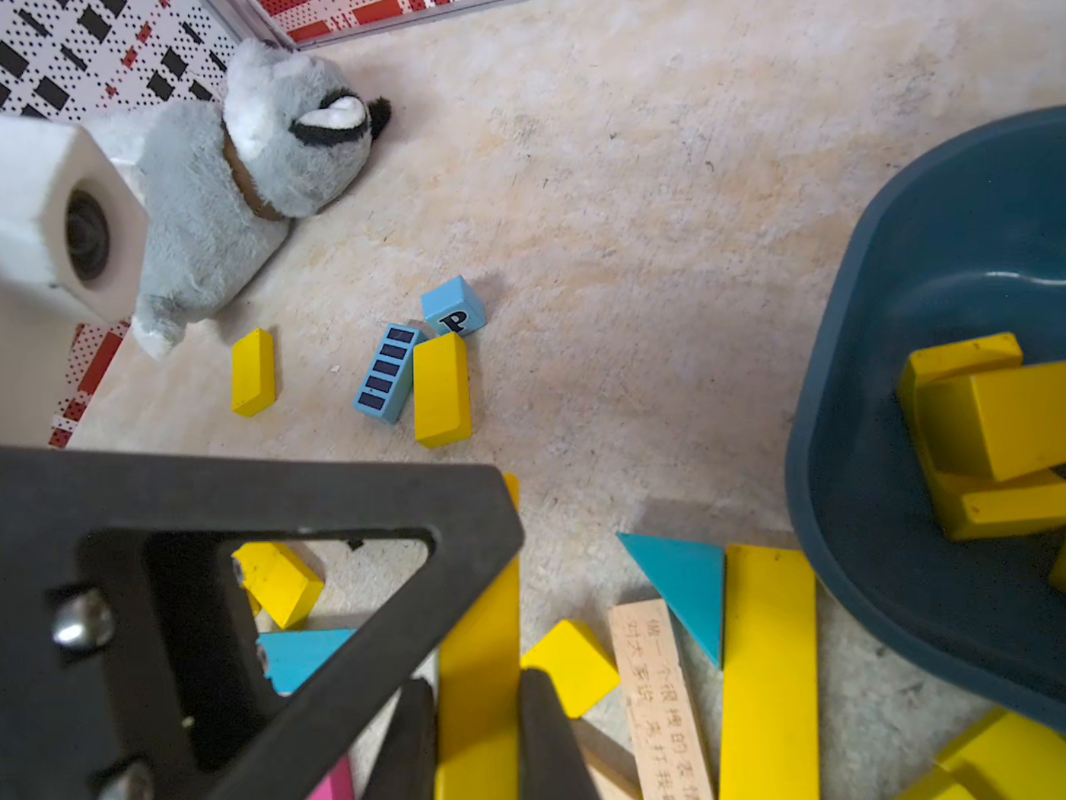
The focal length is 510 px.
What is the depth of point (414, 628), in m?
0.079
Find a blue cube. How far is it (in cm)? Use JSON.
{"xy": [454, 311], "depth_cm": 30.1}
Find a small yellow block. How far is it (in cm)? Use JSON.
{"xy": [444, 406], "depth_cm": 29.3}
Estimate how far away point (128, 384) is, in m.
0.501
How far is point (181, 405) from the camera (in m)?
0.447
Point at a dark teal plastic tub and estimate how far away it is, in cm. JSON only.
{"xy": [1032, 232], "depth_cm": 18.2}
